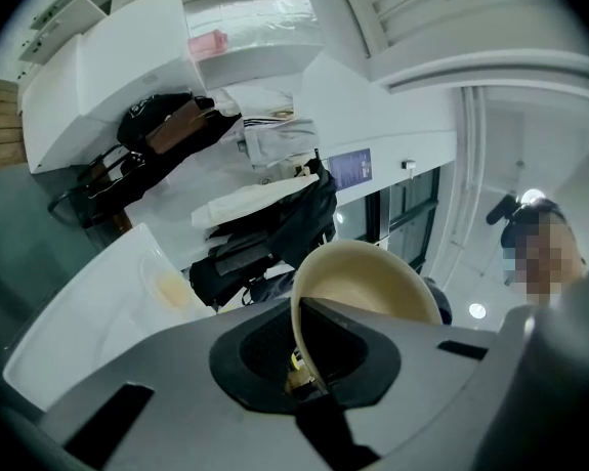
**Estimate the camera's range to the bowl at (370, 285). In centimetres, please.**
14 cm

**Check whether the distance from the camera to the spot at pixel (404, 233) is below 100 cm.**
No

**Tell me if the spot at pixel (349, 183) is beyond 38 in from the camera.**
Yes

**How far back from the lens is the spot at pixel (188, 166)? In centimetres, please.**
82 cm

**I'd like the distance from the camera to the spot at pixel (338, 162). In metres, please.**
1.13 m

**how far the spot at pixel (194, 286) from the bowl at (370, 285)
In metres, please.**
1.02 m

